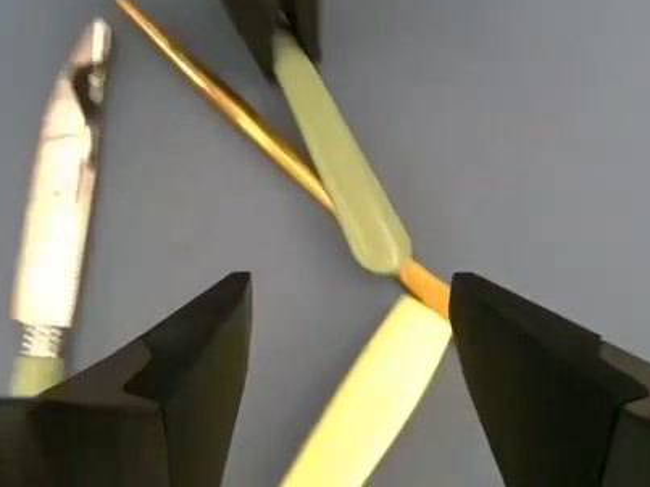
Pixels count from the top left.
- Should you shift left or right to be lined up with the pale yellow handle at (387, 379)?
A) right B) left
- A
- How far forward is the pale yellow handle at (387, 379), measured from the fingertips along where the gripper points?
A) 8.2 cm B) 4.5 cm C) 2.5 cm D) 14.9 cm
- C
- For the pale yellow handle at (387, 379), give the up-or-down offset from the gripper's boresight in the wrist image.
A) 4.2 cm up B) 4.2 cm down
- B
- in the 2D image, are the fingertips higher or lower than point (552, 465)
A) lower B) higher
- B
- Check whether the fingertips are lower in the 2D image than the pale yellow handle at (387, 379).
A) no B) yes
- A
